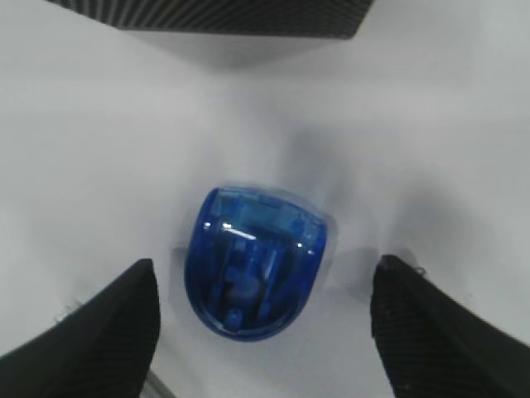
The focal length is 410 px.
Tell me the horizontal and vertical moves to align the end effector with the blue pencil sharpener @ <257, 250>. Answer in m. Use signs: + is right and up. -0.002, +0.011
